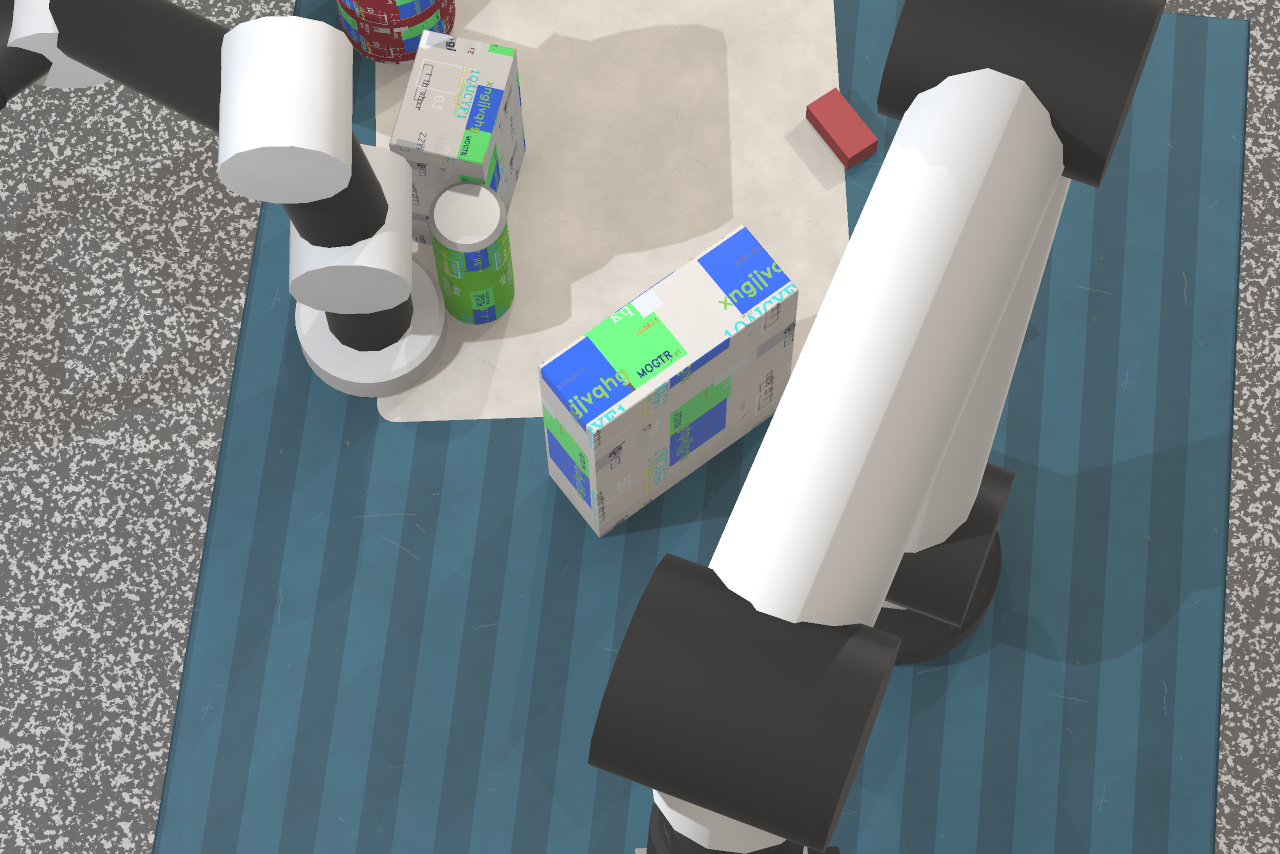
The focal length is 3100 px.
(1) In this image, is the spot at pixel (1256, 506) over 5.6 ft away from the camera? Write 1 for yes and 0 for no.
Solution: 1
(2) What's the extra depth of the can near (472, 252) beyond the spot at pixel (789, 454) (feet)? Just the number.
Solution: 2.0
(3) How far away does the block near (841, 128) sit from the point where this was shot (feet)? Just the number.
Solution: 7.4
(4) How much is the distance from the box near (668, 380) to the spot at pixel (789, 454) (feet)? Just the number.
Solution: 1.7
(5) Tell me if the box near (668, 380) is nearer to the camera than 5.1 ft. Write 1 for yes and 0 for no.
Solution: 0
(6) Give an estimate of the distance between the can near (472, 252) and the block near (841, 128). Use feet. Just the number.
Solution: 1.0
(7) the depth at the spot at pixel (397, 47) (feet)? Just the number.
Solution: 7.4
(8) Let me know whether the spot at pixel (1215, 2) is farther from the camera than 5 ft. Write 1 for yes and 0 for no.
Solution: 1
